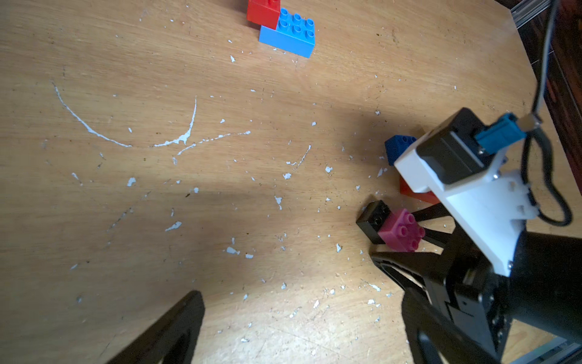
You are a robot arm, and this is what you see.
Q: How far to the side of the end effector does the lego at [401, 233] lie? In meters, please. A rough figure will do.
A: Right: 0.10 m
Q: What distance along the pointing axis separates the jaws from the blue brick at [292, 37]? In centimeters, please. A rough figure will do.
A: About 21 cm
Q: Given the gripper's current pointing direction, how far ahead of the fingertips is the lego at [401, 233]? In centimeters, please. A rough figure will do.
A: About 9 cm
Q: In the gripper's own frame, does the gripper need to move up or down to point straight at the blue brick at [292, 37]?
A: Up
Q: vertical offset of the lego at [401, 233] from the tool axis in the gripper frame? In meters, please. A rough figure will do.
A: Down: 0.04 m
